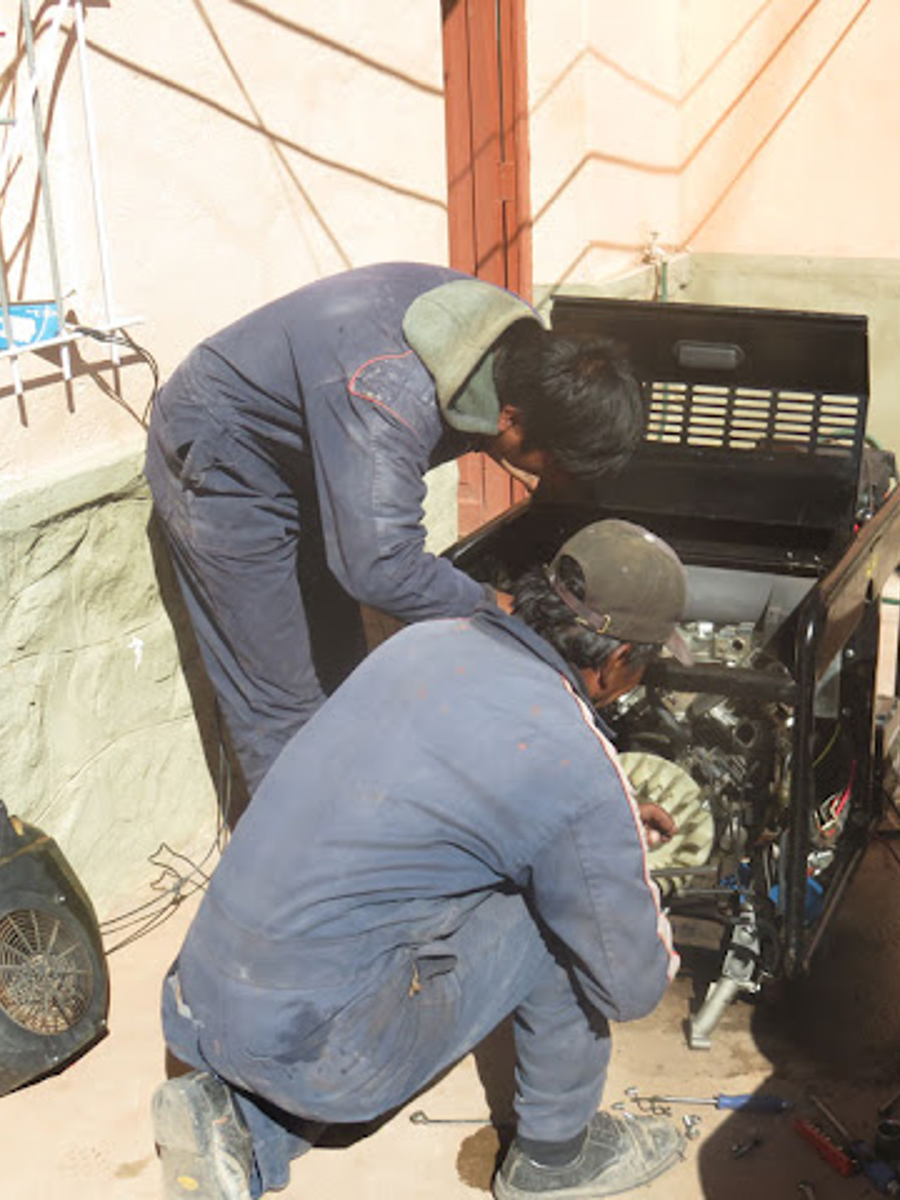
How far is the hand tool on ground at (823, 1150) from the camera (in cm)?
322.9
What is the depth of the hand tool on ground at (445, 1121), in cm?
334.2
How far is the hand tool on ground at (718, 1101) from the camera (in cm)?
338.1
